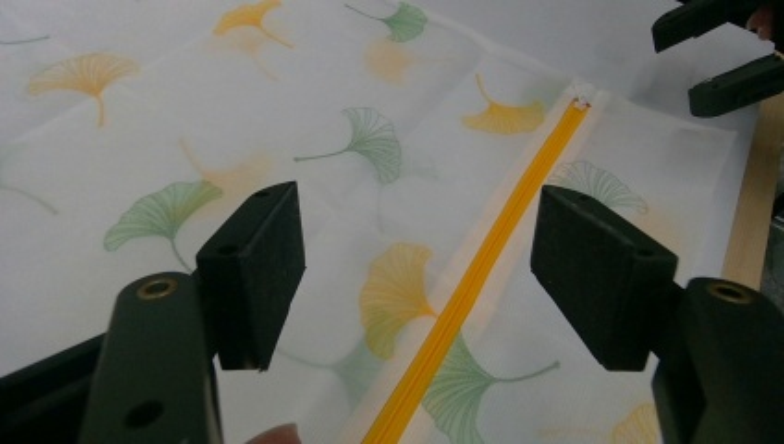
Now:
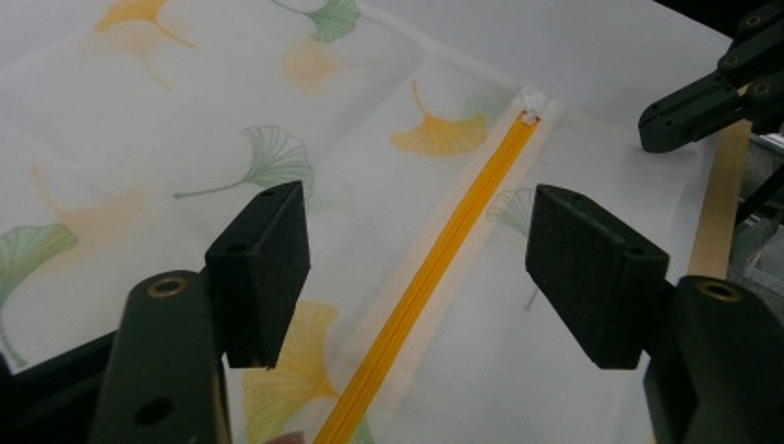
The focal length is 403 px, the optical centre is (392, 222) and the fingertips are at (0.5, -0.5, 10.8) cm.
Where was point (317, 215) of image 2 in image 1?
[405, 180]
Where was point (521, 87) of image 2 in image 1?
[571, 79]
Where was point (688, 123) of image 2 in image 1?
[734, 87]
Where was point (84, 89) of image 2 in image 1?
[210, 80]
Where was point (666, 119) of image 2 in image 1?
[713, 83]
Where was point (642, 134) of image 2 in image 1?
[691, 99]
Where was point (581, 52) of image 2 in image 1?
[623, 50]
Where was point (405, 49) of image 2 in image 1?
[468, 48]
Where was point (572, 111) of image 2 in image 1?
[618, 99]
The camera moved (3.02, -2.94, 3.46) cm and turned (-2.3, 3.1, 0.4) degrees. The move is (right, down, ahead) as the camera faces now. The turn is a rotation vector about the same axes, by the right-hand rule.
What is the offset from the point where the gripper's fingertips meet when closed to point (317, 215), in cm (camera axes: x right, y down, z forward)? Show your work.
Match in image 1: (405, 180)
Lens distortion: small
With the camera's turn undone = (405, 180) rotated by (2.3, -3.1, -0.4) degrees = (383, 164)
Shift in x = 383 - 317 = 66 px
Pixels from centre = 383 - 392 = -9 px
Depth = (focal length * move right - pixels from centre * move ahead) / shift = (403 * 3.02 - (-9) * 3.46) / 66 = (1217.06 - (-31.14)) / 66 = 1248.2 / 66 = 18.9 cm
Right of the camera = (x - centre x) * depth / focal length = (317 - 392) * 18.9 / 403 = -3.5 cm
Down from the camera = (y - centre y) * depth / focal length = (215 - 222) * 18.9 / 403 = -0.3 cm
From the fingertips = (right, down, depth) - fingertips = (-3.5, -0.3, 18.9) - (0.5, -0.5, 10.8) = (-4.0, 0.2, 8.1) cm
Would the fingertips close on that exact spot? no
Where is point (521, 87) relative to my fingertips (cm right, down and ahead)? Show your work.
Match in image 1: (571, 79)
Lens distortion: small
With the camera's turn undone = (571, 79) rotated by (2.3, -3.1, -0.4) degrees = (547, 63)
Shift in x = 547 - 521 = 26 px
Pixels from centre = 547 - 392 = 155 px
Depth = (focal length * move right - pixels from centre * move ahead) / shift = (403 * 3.02 - 155 * 3.46) / 26 = (1217.06 - 536.3) / 26 = 680.76 / 26 = 26.2 cm
Right of the camera = (x - centre x) * depth / focal length = (521 - 392) * 26.2 / 403 = 8.4 cm
Down from the camera = (y - centre y) * depth / focal length = (87 - 222) * 26.2 / 403 = -8.8 cm
From the fingertips = (right, down, depth) - fingertips = (8.4, -8.8, 26.2) - (0.5, -0.5, 10.8) = (7.9, -8.3, 15.4) cm
Would the fingertips close on that exact spot? no
